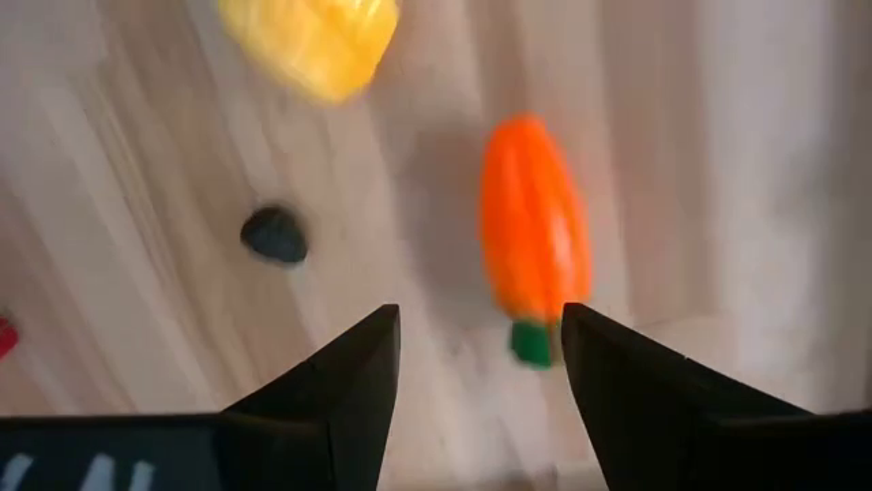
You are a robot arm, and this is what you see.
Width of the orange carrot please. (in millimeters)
38
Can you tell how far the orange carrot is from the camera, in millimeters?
147
